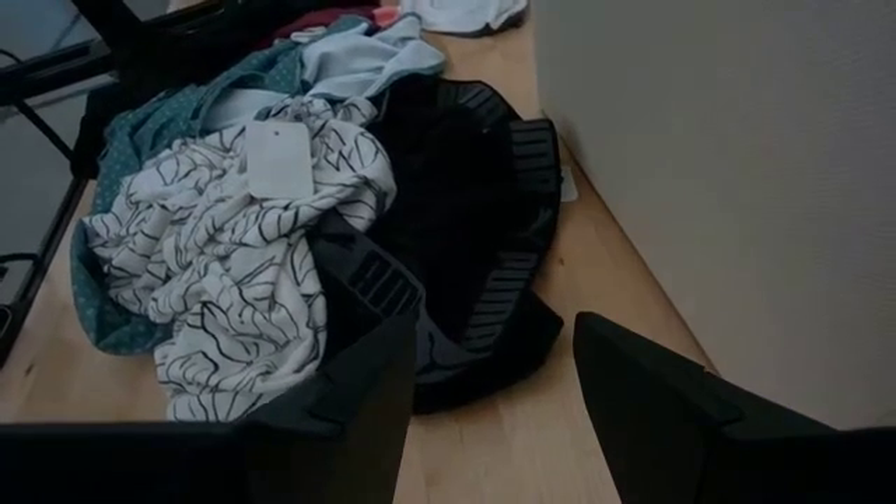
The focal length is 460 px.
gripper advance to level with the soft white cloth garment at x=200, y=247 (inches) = 5.9
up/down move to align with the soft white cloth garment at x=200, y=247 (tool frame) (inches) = down by 1.2
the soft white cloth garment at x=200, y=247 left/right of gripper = left
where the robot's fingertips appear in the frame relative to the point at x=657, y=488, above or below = above
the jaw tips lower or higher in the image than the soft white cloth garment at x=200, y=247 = lower
